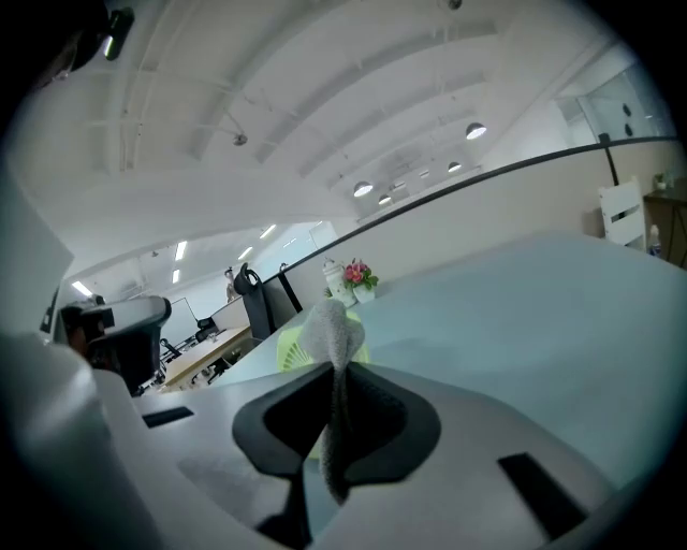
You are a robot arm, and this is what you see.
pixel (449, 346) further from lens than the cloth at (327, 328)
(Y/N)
Y.
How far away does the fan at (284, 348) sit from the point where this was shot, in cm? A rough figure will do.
Around 21 cm.
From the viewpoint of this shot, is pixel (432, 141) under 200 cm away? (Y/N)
N.
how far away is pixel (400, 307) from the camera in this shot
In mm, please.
Around 401 mm.
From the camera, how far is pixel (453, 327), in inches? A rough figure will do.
Around 10 in.
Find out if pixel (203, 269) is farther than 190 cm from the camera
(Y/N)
Y.
